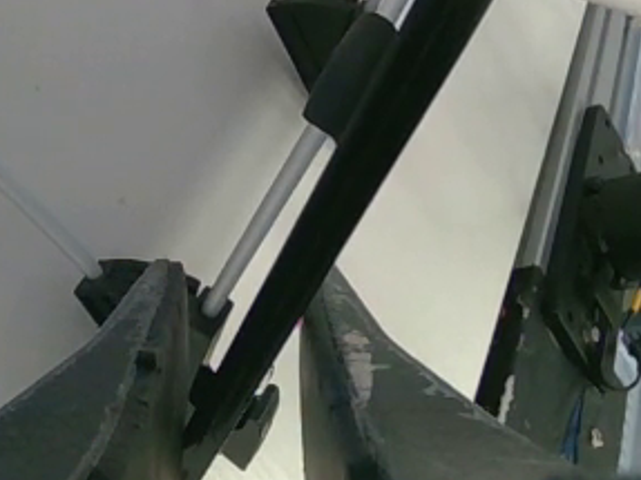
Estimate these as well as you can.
how far is pixel 188,56 from pixel 175,474 in real life
Reply in plain English.
=> Looks like 23.7 cm.
Estimate, in the real 3D scene, the distance from pixel 586,85 to pixel 54,389. Reply in plain English.
=> About 60.3 cm apart.
Please tell me the depth of pixel 175,474 as seen from the camera. Reply in plain English.
=> It's 12.0 cm away.
Depth reading at pixel 54,389? Reply in plain English.
=> The camera is 9.4 cm from pixel 54,389.
